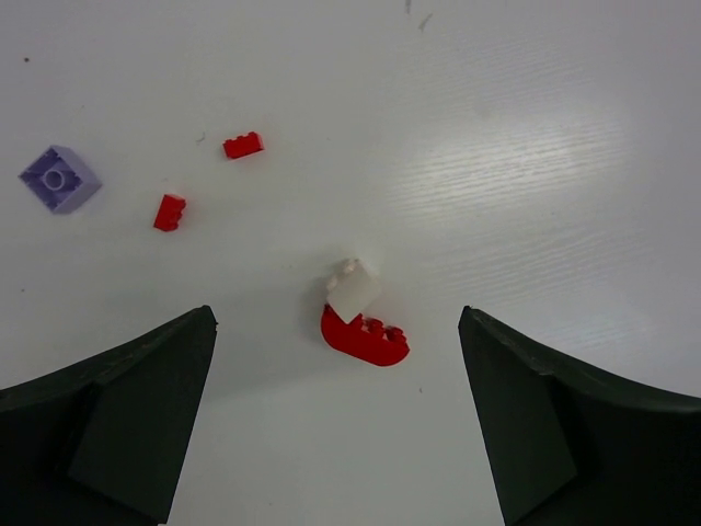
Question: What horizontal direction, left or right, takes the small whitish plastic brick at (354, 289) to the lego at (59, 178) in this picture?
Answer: left

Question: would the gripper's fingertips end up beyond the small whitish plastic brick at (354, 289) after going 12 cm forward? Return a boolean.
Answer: true

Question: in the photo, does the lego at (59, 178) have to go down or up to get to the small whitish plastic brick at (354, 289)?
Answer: down

